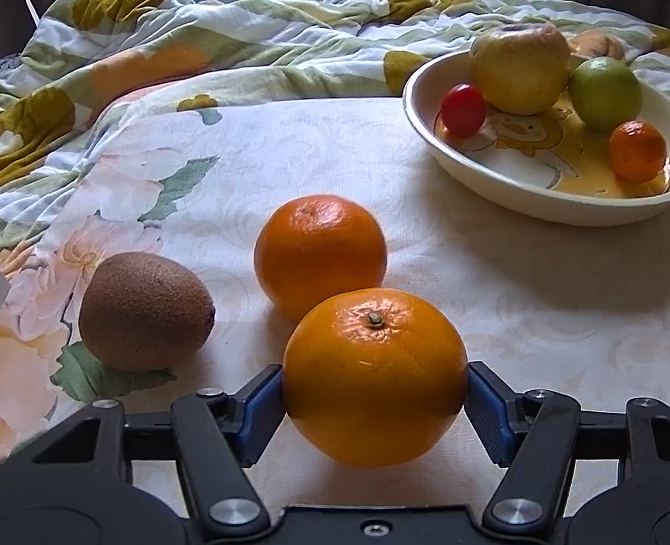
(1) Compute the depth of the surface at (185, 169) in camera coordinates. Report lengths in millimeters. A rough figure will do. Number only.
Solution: 303
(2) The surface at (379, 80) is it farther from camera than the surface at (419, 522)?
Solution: yep
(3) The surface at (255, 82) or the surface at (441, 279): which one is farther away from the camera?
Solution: surface at (255, 82)
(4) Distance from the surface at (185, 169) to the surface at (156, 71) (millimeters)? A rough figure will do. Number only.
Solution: 599
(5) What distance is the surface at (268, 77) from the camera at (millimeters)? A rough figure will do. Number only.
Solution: 698
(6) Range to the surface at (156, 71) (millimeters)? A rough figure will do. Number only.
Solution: 773
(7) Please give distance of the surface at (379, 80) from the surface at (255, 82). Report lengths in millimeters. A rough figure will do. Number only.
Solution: 192
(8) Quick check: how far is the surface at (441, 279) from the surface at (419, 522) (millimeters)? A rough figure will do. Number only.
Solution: 162
